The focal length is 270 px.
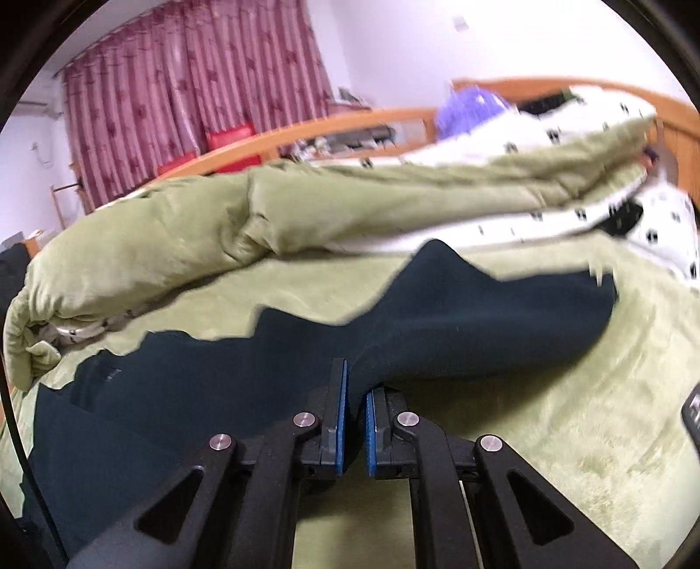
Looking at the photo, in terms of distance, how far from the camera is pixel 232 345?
11.54 inches

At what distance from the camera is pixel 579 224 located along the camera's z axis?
348mm

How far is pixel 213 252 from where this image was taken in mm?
436

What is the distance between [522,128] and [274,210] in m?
0.543

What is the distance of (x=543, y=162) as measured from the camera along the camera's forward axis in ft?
1.161

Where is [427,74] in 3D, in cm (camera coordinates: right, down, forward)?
(38.2, -118.7, 102.6)

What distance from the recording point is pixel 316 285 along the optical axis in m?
0.376

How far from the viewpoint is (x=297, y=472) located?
0.061 meters

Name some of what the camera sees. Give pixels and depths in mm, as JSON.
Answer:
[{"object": "rolled green duvet", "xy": [306, 219], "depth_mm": 405}]

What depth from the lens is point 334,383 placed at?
0.095m

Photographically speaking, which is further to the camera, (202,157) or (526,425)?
(202,157)

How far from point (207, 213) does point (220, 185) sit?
71mm

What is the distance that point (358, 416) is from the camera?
9.6cm

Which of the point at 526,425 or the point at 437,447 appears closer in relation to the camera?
the point at 437,447

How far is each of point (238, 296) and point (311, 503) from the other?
0.326 m

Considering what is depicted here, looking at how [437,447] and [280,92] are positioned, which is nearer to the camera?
[437,447]

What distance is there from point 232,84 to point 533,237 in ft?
7.426

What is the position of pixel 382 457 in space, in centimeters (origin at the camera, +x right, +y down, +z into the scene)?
(0.7, 4.4, 6.6)
